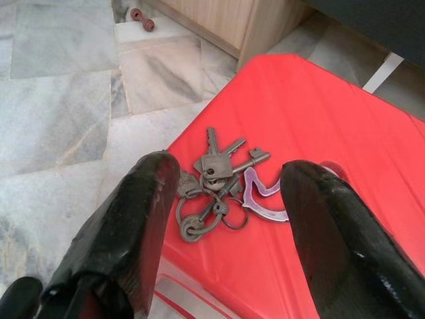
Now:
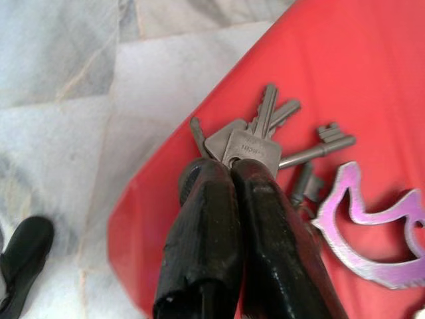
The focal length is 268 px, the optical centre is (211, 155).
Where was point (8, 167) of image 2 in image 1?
[7, 228]
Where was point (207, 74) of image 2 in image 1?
hidden
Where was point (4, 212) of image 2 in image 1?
[0, 272]
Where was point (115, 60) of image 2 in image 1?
[107, 131]
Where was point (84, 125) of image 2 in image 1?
[80, 187]
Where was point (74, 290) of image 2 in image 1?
out of view
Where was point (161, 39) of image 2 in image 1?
[146, 114]
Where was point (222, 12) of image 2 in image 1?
[194, 91]
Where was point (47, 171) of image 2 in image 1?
[44, 230]
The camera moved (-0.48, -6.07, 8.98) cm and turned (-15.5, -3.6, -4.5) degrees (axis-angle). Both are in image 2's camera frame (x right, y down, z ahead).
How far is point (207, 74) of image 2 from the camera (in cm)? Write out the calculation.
In image 1: hidden, so can't triangulate
Estimated depth ≈ 61.8 cm
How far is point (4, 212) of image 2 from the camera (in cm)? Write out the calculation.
In image 1: (0, 272)
Lens distortion: small
Without the rotation = (0, 272) rotated by (15.5, 3.6, 4.5) degrees = (34, 176)
Parallax in y = 176 − 212 = -36 px
Pixels from centre = 176 − 155 = 21 px
Depth = (focal length × move down − pixels from centre × move ahead) / parallax = (268 × (-6.07) − 21 × 8.98) / (-36) = (-1626.76 − 188.58) / (-36) = -1815.34 / (-36) = 50.4 cm
